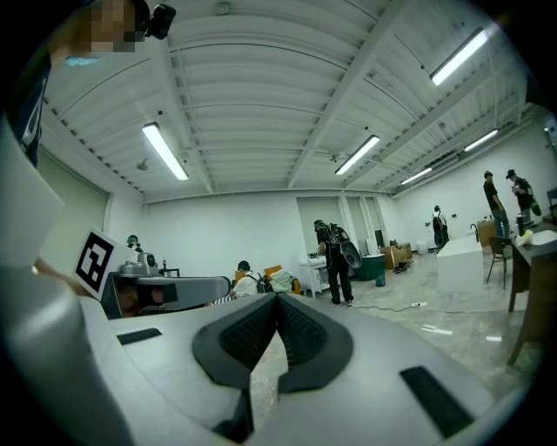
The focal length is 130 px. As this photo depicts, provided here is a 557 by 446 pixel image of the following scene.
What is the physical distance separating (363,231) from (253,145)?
13.734 feet

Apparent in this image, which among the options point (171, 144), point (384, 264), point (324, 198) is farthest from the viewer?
point (324, 198)

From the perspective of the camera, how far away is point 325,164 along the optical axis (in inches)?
108.49

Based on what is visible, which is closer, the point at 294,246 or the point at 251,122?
the point at 251,122

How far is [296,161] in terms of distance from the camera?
8.327 ft

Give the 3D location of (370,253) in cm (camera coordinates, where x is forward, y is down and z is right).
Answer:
(394.1, 93.9, 309.8)

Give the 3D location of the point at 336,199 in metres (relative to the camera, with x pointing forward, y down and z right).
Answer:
(4.012, -0.880, 1.832)

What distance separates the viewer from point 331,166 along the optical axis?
2.866 meters

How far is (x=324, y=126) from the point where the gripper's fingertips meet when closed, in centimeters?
210.1

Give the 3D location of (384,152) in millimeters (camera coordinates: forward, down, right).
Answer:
(2270, -1673, 2354)

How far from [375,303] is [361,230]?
2.932 m

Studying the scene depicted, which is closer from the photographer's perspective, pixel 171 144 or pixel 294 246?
pixel 171 144

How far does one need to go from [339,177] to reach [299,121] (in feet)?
7.527

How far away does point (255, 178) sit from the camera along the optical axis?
2.917 meters

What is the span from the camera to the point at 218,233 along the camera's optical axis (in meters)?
2.774

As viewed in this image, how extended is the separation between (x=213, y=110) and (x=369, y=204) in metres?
5.260

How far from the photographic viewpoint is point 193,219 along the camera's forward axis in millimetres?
2707

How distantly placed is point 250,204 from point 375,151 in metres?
3.162

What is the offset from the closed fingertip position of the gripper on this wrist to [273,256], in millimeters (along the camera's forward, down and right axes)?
(2832, 630, -123)

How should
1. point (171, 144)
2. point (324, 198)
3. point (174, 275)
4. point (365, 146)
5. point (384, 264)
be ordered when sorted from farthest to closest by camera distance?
point (324, 198) > point (384, 264) > point (174, 275) > point (365, 146) > point (171, 144)

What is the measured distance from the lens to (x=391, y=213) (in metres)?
4.231

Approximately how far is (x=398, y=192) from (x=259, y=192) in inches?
215.71

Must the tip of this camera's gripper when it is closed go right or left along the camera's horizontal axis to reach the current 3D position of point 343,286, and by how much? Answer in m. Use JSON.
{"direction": "right", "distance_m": 1.074}

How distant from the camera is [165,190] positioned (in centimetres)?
250.3

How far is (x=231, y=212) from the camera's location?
2.939 metres

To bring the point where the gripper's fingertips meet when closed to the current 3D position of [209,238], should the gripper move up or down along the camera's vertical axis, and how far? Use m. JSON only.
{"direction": "down", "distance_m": 0.208}

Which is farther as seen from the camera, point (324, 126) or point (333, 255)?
point (333, 255)
